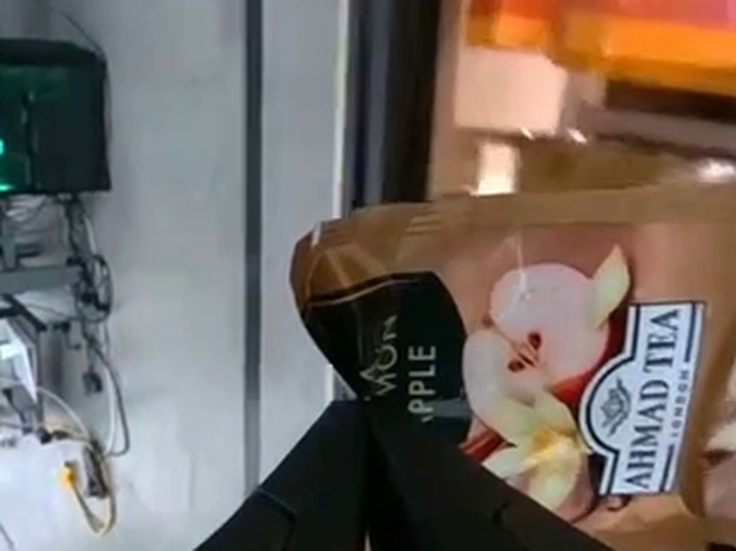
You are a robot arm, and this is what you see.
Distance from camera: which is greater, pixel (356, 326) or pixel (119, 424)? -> pixel (119, 424)
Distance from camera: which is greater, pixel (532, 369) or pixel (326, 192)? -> pixel (326, 192)
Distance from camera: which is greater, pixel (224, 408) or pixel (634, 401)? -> pixel (224, 408)
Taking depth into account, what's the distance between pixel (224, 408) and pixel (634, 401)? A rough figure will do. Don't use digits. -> two hundred five centimetres
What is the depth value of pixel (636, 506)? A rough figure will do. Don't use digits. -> twelve centimetres
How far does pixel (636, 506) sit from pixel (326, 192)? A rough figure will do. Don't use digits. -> one hundred fifty-one centimetres
